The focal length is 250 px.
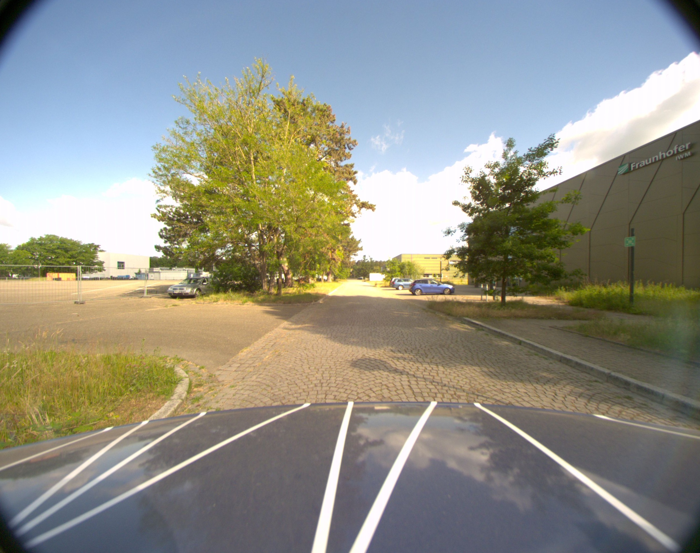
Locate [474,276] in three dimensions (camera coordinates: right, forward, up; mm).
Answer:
(5401, 10775, 142)

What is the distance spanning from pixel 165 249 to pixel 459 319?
70.1ft

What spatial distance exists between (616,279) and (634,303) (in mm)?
9539

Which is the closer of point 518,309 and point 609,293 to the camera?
point 518,309

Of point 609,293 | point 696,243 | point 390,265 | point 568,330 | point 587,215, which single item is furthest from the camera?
point 390,265

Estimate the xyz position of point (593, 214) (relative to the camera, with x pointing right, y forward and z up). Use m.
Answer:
(19.10, 19.40, 5.13)

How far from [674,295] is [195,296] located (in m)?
26.7

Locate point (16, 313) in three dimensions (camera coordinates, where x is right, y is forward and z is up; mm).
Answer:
(-14311, 10517, -1449)

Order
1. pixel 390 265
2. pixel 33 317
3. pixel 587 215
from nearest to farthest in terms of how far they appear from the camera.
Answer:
1. pixel 33 317
2. pixel 587 215
3. pixel 390 265

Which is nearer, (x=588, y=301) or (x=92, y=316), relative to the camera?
(x=92, y=316)

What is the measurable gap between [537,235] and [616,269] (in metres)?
14.1

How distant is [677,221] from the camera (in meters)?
14.3

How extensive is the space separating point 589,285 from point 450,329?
17.4m

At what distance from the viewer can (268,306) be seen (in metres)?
13.4

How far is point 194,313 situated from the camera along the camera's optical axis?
11.0 meters

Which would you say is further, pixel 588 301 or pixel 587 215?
pixel 587 215

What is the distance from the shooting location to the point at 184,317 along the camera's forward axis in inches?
386

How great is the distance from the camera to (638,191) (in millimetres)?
16329

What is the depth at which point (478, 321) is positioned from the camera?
28.9 feet

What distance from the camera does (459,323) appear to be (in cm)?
913

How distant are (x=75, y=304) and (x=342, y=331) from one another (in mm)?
16363

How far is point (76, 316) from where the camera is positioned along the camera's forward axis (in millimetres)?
9910

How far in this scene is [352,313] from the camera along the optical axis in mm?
10943
